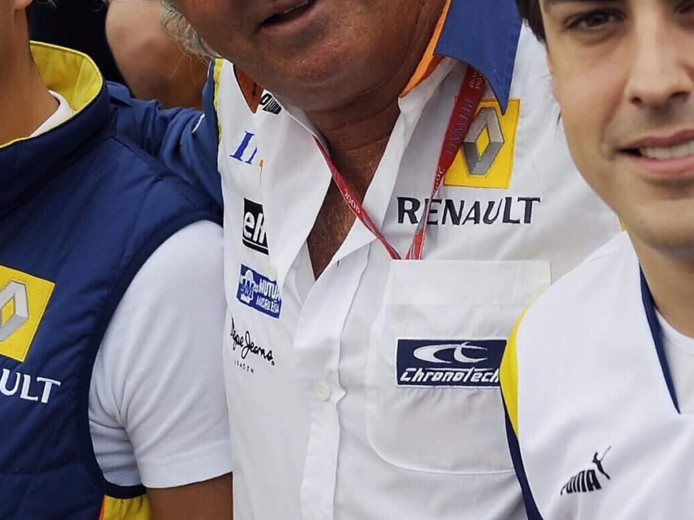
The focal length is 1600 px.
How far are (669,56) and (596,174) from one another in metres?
0.14

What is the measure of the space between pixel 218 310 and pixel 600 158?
0.90 m

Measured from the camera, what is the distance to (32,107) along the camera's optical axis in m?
2.40

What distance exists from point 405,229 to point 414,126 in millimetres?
129

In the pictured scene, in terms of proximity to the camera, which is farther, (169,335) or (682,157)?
(169,335)

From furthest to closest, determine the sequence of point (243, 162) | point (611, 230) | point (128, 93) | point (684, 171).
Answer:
point (128, 93) > point (243, 162) > point (611, 230) > point (684, 171)

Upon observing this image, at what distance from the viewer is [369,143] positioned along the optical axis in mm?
2117

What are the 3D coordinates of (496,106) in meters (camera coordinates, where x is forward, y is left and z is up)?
(1.97, -0.19, 0.19)

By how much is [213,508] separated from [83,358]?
278 millimetres

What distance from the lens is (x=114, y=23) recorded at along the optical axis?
325 cm

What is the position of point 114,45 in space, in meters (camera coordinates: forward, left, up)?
(3.27, 0.48, 0.44)

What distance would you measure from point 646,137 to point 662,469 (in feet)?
1.05

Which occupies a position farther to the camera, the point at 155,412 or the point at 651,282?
the point at 155,412

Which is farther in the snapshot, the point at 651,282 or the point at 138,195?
the point at 138,195

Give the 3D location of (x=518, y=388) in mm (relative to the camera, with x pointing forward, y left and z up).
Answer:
(1741, -187, -140)

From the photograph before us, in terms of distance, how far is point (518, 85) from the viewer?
197 cm

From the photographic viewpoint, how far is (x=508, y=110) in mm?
1966

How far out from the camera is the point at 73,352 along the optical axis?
2.20 m

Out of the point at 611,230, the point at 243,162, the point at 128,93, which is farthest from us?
the point at 128,93

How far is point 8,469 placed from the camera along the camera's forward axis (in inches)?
86.9

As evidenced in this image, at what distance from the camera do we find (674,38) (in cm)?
146

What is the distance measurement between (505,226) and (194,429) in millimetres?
574

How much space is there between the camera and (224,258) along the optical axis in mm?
2276
